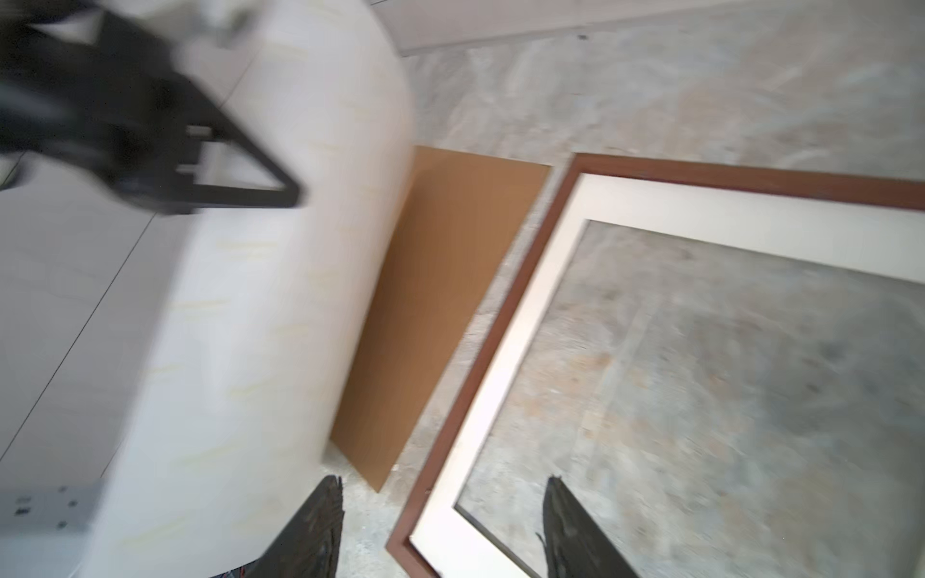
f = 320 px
left/right + up/down from the gripper's centerline to the brown backing board seen at (791, 183) -> 297mm right / 55mm up
In gripper-forward terms, how far away is the brown backing board seen at (791, 183) from the tips? -> Around 226mm
